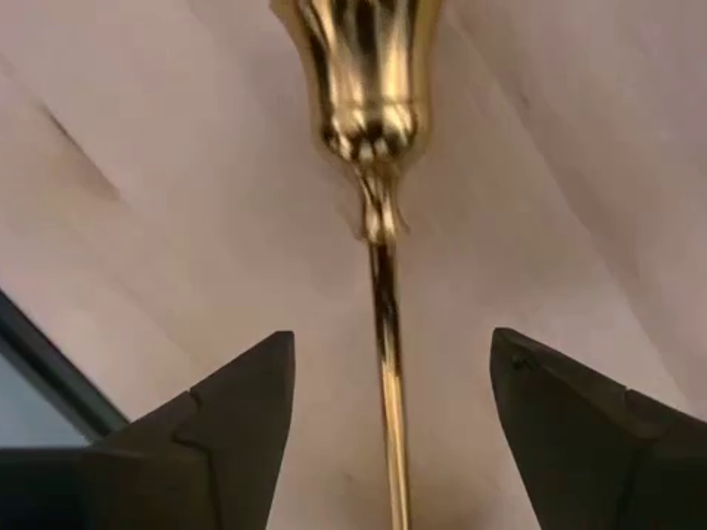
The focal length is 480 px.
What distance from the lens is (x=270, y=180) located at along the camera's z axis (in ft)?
0.389

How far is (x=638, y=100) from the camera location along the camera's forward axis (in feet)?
0.331

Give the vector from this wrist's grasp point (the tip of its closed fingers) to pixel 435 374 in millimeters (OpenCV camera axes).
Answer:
(13, 12, 26)

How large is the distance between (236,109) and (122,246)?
51 millimetres

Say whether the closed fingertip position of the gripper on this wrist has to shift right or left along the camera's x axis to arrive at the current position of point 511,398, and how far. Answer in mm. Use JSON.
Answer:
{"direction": "right", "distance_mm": 21}

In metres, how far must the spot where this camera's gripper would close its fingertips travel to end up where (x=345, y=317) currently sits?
0.026

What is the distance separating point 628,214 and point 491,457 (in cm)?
8.0

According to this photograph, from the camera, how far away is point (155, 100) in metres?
0.115

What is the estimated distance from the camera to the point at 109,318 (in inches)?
5.50

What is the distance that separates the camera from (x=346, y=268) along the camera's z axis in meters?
0.126

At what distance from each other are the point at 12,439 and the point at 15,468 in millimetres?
175

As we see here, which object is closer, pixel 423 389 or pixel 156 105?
pixel 156 105

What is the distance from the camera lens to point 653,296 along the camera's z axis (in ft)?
0.382

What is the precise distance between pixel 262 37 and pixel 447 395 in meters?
0.105

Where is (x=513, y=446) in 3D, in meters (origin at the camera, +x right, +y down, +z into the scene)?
(0.032, 0.036, 0.095)

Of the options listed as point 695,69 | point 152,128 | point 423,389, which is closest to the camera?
point 695,69

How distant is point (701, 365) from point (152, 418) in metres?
0.129

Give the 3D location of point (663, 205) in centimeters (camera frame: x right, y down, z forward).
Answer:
(7.1, -1.4, 10.8)

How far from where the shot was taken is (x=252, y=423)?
2.84 inches

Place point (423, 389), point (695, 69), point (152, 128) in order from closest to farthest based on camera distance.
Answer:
point (695, 69) < point (152, 128) < point (423, 389)

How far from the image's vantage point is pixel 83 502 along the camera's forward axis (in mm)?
35

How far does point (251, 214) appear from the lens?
4.84 inches

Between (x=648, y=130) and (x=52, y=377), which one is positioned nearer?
(x=648, y=130)

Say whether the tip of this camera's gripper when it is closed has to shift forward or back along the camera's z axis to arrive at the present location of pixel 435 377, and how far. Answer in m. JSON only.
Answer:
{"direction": "forward", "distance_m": 0.026}

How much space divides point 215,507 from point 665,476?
0.178 ft

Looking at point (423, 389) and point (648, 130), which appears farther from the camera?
point (423, 389)

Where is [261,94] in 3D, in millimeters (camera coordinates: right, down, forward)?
(-21, -40, 111)
